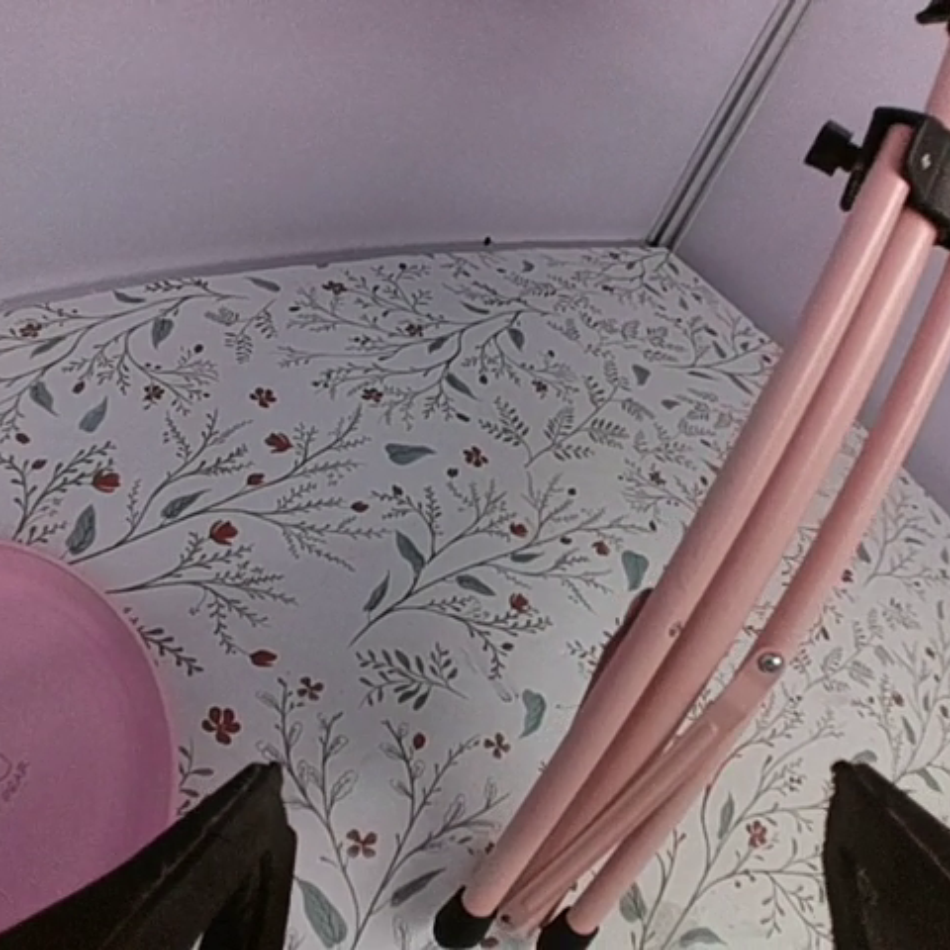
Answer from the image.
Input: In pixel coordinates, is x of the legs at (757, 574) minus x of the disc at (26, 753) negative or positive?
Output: positive
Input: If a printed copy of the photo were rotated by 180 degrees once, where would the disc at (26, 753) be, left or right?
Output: right
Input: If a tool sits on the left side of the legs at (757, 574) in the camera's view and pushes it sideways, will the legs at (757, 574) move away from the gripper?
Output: yes
